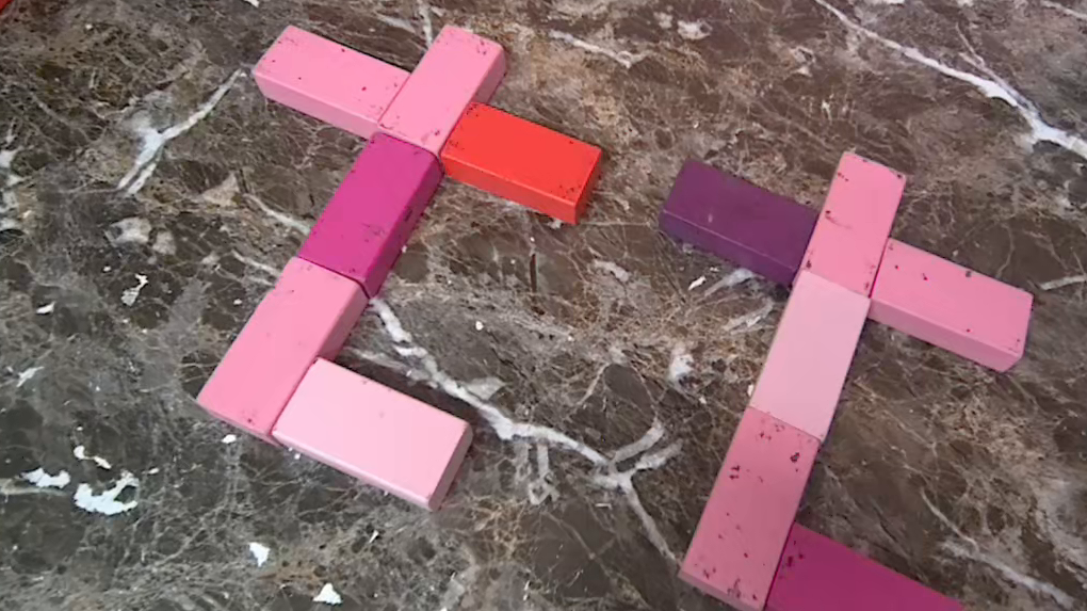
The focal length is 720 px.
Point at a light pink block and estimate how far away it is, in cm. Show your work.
Location: (938, 300)
Opposite edges: (877, 277), (1026, 335)
Size in the image = sqrt((1026 - 877)**2 + (335 - 277)**2) = 160 px
Real size ~ 6.0 cm
Depth = focal length * real size / size in the image = 720 * 6.0 / 160 = 27.0 cm
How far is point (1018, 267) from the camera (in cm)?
30.8
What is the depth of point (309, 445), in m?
0.245
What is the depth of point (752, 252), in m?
0.288
